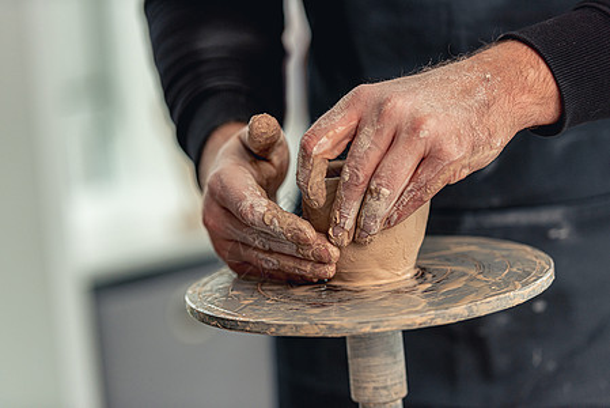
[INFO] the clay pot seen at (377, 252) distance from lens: 938 mm
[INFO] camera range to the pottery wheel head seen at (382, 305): 853 mm
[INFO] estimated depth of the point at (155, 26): 1240 mm
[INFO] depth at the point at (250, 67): 1209 mm
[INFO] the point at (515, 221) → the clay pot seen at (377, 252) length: 236 mm
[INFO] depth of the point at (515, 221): 1117 mm
